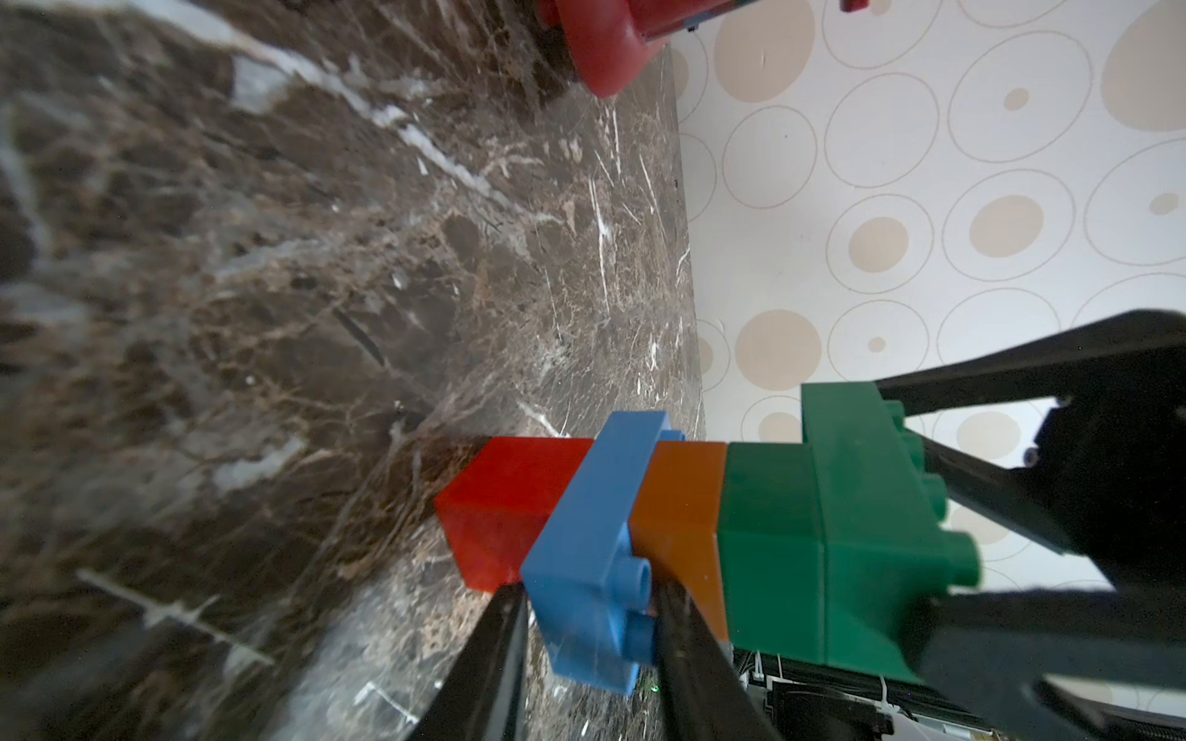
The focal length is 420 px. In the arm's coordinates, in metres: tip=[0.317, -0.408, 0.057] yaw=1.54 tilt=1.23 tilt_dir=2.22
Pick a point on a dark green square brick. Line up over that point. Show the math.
Dark green square brick: at (771, 545)
Spot straight below the gripper: (587, 605)
Offset right in the picture ≈ 0.001 m
Offset up in the picture ≈ 0.016 m
Picture right, in the arm's axes = (cos(yaw), sin(yaw)) = (cos(1.54), sin(1.54)) = (0.031, 1.000)
Picture up, in the arm's axes = (-sin(yaw), cos(yaw)) = (-1.000, 0.031)
Move = offset right × picture right + offset up × picture up = 0.001 × (0.031, 1.000) + 0.016 × (-1.000, 0.031) = (-0.016, 0.001) m
Target = tip + move = (0.317, -0.408) + (-0.016, 0.001) = (0.301, -0.407) m
Length of the move = √((-0.016)² + 0.001²) = 0.016 m
Already lined up (within 0.02 m)? 0.016 < 0.02, so yes
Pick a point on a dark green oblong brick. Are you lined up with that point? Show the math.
Dark green oblong brick: at (873, 512)
Spot straight below the gripper: (587, 605)
Offset right in the picture ≈ 0.006 m
Offset up in the picture ≈ 0.022 m
Picture right, in the arm's axes = (cos(yaw), sin(yaw)) = (cos(1.54), sin(1.54)) = (0.031, 1.000)
Picture up, in the arm's axes = (-sin(yaw), cos(yaw)) = (-1.000, 0.031)
Move = offset right × picture right + offset up × picture up = 0.006 × (0.031, 1.000) + 0.022 × (-1.000, 0.031) = (-0.022, 0.007) m
Target = tip + move = (0.317, -0.408) + (-0.022, 0.007) = (0.295, -0.401) m
Length of the move = √((-0.022)² + 0.007²) = 0.023 m
Lined up (within 0.02 m)? 0.023 ≥ 0.02, so no
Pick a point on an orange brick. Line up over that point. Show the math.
Orange brick: at (681, 512)
Spot straight below the gripper: (587, 605)
Offset right in the picture ≈ 0.002 m
Offset up in the picture ≈ 0.020 m
Picture right, in the arm's axes = (cos(yaw), sin(yaw)) = (cos(1.54), sin(1.54)) = (0.031, 1.000)
Picture up, in the arm's axes = (-sin(yaw), cos(yaw)) = (-1.000, 0.031)
Move = offset right × picture right + offset up × picture up = 0.002 × (0.031, 1.000) + 0.020 × (-1.000, 0.031) = (-0.020, 0.003) m
Target = tip + move = (0.317, -0.408) + (-0.020, 0.003) = (0.297, -0.405) m
Length of the move = √((-0.020)² + 0.003²) = 0.02022 m
Already lined up (within 0.02 m)? 0.02022 ≥ 0.02, so no
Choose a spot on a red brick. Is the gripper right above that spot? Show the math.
Red brick: at (506, 506)
Spot straight below the gripper: (587, 605)
Offset right in the picture ≈ 0.001 m
Offset up in the picture ≈ 0.019 m
Picture right, in the arm's axes = (cos(yaw), sin(yaw)) = (cos(1.54), sin(1.54)) = (0.031, 1.000)
Picture up, in the arm's axes = (-sin(yaw), cos(yaw)) = (-1.000, 0.031)
Move = offset right × picture right + offset up × picture up = 0.001 × (0.031, 1.000) + 0.019 × (-1.000, 0.031) = (-0.019, 0.002) m
Target = tip + move = (0.317, -0.408) + (-0.019, 0.002) = (0.298, -0.406) m
Length of the move = √((-0.019)² + 0.002²) = 0.019 m
Lined up (within 0.02 m)? 0.019 < 0.02, so yes
